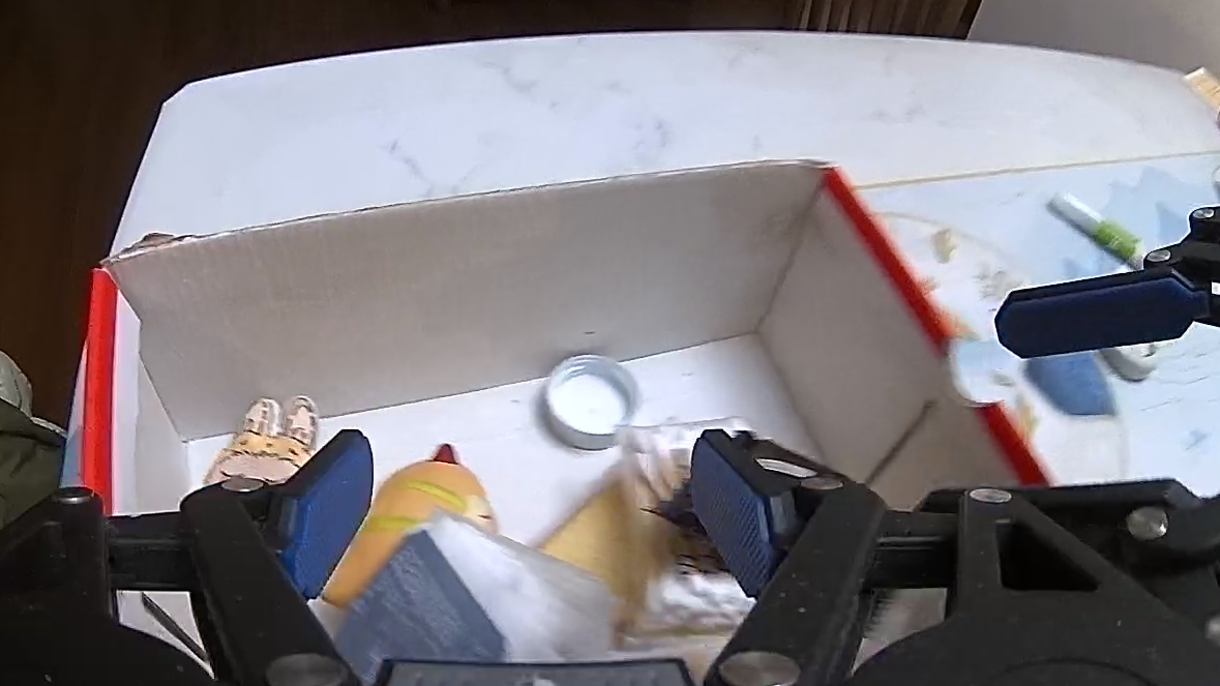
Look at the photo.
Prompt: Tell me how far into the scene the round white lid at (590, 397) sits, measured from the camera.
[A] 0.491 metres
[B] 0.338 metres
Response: B

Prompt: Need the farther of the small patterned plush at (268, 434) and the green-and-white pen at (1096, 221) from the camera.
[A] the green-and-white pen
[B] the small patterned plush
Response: A

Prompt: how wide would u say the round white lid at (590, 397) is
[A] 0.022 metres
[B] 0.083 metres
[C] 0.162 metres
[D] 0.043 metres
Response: D

